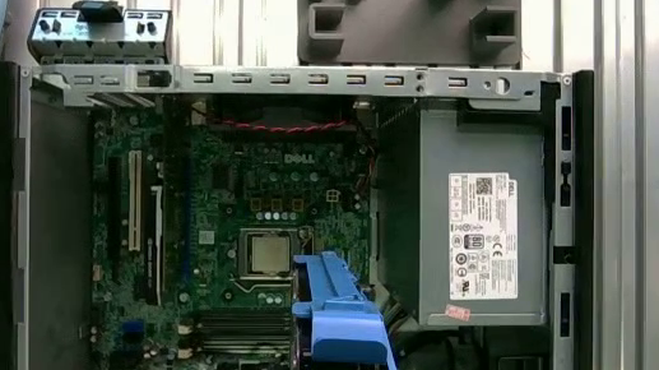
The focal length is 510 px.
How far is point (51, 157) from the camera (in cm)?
35.5
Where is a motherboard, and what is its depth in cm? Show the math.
Pixel: (208, 204)
Edge pixels: (93, 249), (368, 252)
Size in pixels = sqrt((368 - 93)**2 + (252 - 249)**2) = 275 px
Physical size ~ 24.1 cm
Depth = focal length * physical size / size in pixels = 510 * 24.1 / 275 = 44.7 cm
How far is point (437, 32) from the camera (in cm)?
46.1
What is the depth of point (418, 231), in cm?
30.9
